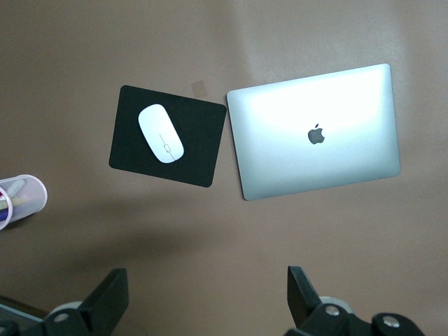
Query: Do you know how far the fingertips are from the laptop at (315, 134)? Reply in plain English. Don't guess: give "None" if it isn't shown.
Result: The separation between the fingertips and the laptop at (315, 134) measures 0.411 m.
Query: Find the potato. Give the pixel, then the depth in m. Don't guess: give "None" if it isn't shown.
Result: None
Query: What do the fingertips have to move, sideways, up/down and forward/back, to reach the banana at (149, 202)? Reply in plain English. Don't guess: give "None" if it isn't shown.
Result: None
